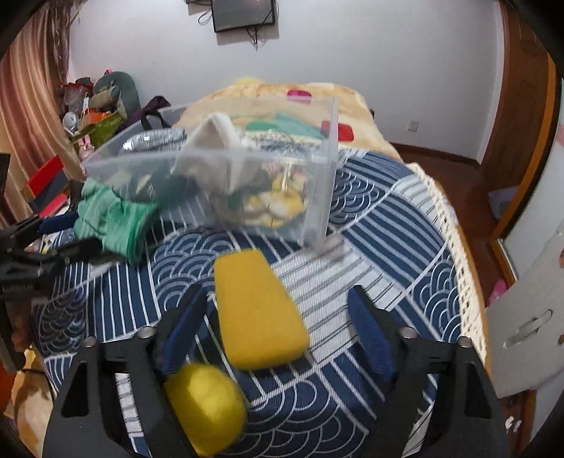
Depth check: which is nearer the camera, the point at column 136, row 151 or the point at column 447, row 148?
The point at column 136, row 151.
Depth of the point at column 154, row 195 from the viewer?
Approximately 16.3 centimeters.
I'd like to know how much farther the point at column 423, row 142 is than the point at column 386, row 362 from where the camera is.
Approximately 133.4 centimeters.
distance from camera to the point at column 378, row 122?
Approximately 136.2 centimeters.
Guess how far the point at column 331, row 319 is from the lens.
Approximately 12.1 centimeters.
